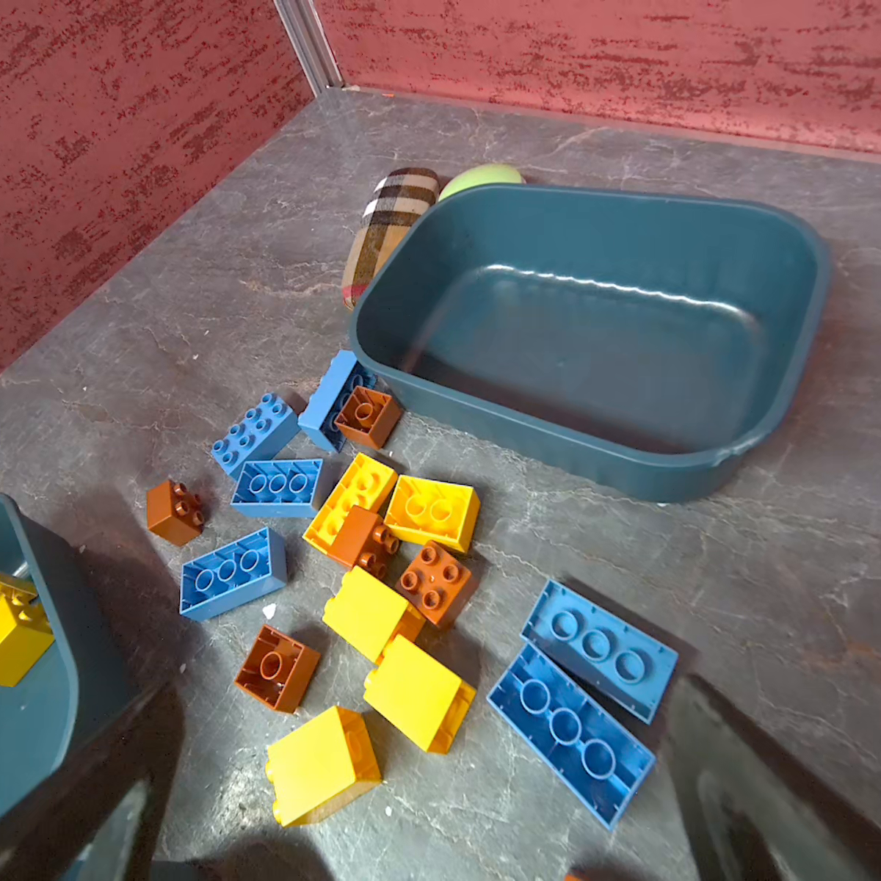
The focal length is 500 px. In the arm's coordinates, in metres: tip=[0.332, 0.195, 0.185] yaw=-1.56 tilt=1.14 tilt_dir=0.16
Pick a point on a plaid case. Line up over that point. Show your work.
Plaid case: pixel (409, 191)
Where the gripper would land: (531, 777)
Error right in the image ≈ -0.041 m
Error up in the image ≈ 0.402 m
Image right, in the arm's axes = (cos(yaw), sin(yaw)) = (cos(-1.56), sin(-1.56)) = (0.011, -1.000)
Image up, in the arm's axes = (-sin(yaw), cos(yaw)) = (1.000, 0.011)
Move = error right * image right + error up * image up = -0.041 * (0.011, -1.000) + 0.402 * (1.000, 0.011) = (0.402, 0.045) m
Target = tip + move = (0.332, 0.195) + (0.402, 0.045) = (0.734, 0.240) m
Length of the move = sqrt(0.402^2 + 0.045^2) = 0.405 m
Lined up before moving (within 0.02 m)? 0.405 >= 0.02, so no
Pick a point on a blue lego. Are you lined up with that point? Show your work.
Blue lego: pixel (581, 741)
Where the gripper would land: (531, 777)
Error right in the image ≈ 0.025 m
Error up in the image ≈ 0.011 m
Image right, in the arm's axes = (cos(yaw), sin(yaw)) = (cos(-1.56), sin(-1.56)) = (0.011, -1.000)
Image up, in the arm's axes = (-sin(yaw), cos(yaw)) = (1.000, 0.011)
Move = error right * image right + error up * image up = 0.025 * (0.011, -1.000) + 0.011 * (1.000, 0.011) = (0.011, -0.025) m
Target = tip + move = (0.332, 0.195) + (0.011, -0.025) = (0.343, 0.170) m
Length of the move = sqrt(0.011^2 + (-0.025)^2) = 0.027 m
Lined up (within 0.02 m)? 0.027 >= 0.02, so no
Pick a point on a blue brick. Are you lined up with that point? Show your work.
Blue brick: pixel (238, 573)
Where the gripper would land: (531, 777)
Error right in the image ≈ -0.164 m
Error up in the image ≈ 0.103 m
Image right, in the arm's axes = (cos(yaw), sin(yaw)) = (cos(-1.56), sin(-1.56)) = (0.011, -1.000)
Image up, in the arm's axes = (-sin(yaw), cos(yaw)) = (1.000, 0.011)
Move = error right * image right + error up * image up = -0.164 * (0.011, -1.000) + 0.103 * (1.000, 0.011) = (0.101, 0.165) m
Target = tip + move = (0.332, 0.195) + (0.101, 0.165) = (0.433, 0.360) m
Length of the move = sqrt(0.101^2 + 0.165^2) = 0.193 m
Lined up (within 0.02 m)? 0.193 >= 0.02, so no
